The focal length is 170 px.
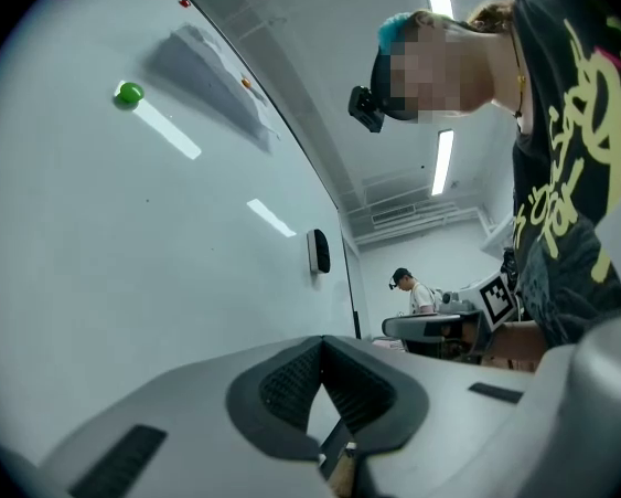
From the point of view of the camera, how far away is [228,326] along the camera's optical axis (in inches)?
6.58

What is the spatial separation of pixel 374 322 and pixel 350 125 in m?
3.58

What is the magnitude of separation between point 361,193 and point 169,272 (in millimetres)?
3693

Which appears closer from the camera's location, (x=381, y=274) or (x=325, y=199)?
(x=325, y=199)

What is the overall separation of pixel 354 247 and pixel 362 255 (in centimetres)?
33.3

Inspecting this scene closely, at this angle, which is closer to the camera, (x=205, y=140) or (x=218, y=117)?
(x=205, y=140)

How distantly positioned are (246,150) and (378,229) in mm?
3809

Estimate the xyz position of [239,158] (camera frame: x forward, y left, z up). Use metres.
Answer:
(0.243, 0.115, 0.146)

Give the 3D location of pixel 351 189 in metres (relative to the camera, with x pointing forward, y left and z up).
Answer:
(3.312, -0.839, 1.251)

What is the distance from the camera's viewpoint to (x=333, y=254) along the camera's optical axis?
2.023 feet

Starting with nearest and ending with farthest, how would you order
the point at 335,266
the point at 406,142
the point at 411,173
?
the point at 335,266 → the point at 406,142 → the point at 411,173

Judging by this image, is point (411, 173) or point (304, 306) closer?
point (304, 306)

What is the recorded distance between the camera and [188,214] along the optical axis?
15.3cm

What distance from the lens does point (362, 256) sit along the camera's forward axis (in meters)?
3.81

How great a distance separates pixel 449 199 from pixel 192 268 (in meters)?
4.61

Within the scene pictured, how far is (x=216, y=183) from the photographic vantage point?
7.65 inches

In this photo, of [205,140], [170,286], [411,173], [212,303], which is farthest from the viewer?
[411,173]

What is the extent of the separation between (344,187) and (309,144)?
121.6 cm

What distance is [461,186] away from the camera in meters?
2.77

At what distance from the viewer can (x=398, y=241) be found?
3.57 meters

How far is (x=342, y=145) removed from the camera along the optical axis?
245.6 centimetres

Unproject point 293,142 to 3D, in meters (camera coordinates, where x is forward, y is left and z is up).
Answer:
(0.486, 0.056, 0.340)

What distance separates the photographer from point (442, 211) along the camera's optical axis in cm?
307.9
